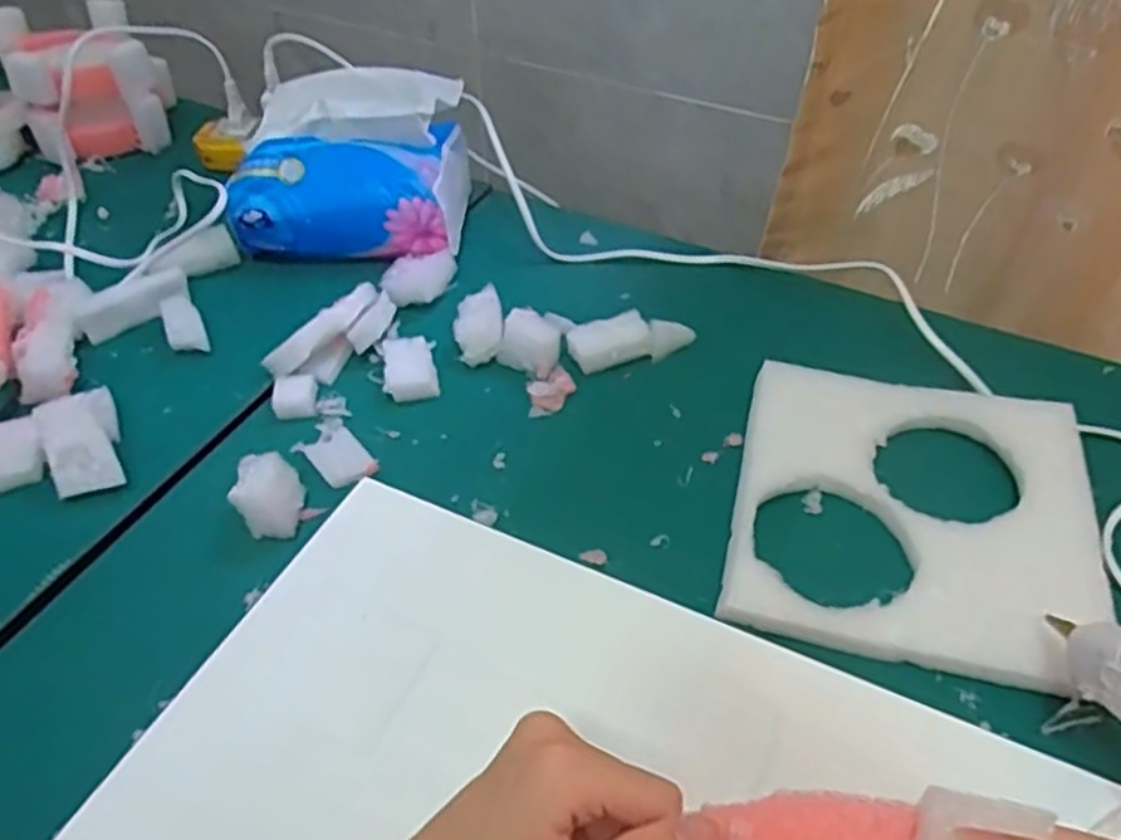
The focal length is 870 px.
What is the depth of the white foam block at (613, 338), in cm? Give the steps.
Edges: (569, 354), (649, 330)
True size ≈ 5.3 cm
Size in pixels = √((649 − 569)² + (354 − 330)²) = 84 px
Depth = focal length × true size ÷ size in pixels = 870 × 5.3 ÷ 84 = 54.9 cm
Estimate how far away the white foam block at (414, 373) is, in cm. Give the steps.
Edges: (411, 337), (411, 402)
True size ≈ 4.1 cm
Size in pixels = 402 − 337 = 65 px
Depth = focal length × true size ÷ size in pixels = 870 × 4.1 ÷ 65 = 54.9 cm
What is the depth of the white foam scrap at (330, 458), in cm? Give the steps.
Edges: (322, 423), (369, 476)
True size ≈ 4.0 cm
Size in pixels = √((369 − 322)² + (476 − 423)²) = 71 px
Depth = focal length × true size ÷ size in pixels = 870 × 4.0 ÷ 71 = 49.0 cm
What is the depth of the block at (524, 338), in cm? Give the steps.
Edges: (502, 333), (561, 352)
True size ≈ 3.9 cm
Size in pixels = √((561 − 502)² + (352 − 333)²) = 62 px
Depth = focal length × true size ÷ size in pixels = 870 × 3.9 ÷ 62 = 54.7 cm
